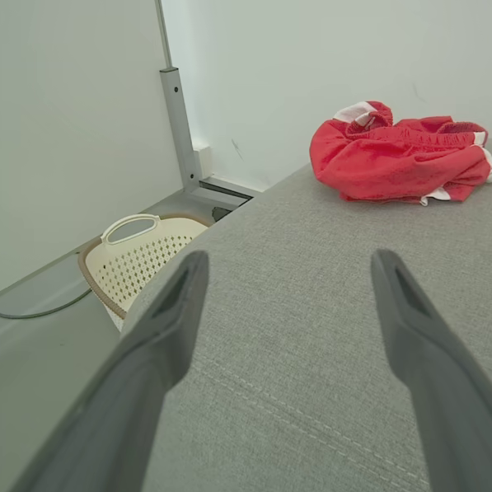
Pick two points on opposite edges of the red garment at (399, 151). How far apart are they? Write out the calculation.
Real span ≈ 17.7 cm
Edges: (310, 147), (491, 157)
Apparent span = √((491 - 310)² + (157 - 147)²) = 181 px
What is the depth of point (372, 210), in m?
0.370
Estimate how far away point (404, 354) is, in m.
0.087
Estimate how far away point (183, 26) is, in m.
0.902
